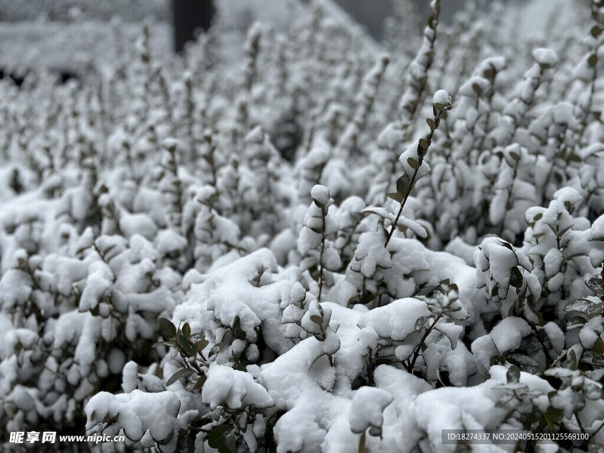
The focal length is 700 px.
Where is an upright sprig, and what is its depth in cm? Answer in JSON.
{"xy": [417, 158], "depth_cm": 63.4}
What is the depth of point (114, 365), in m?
0.813
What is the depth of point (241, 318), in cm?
63.3
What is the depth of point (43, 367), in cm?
84.6
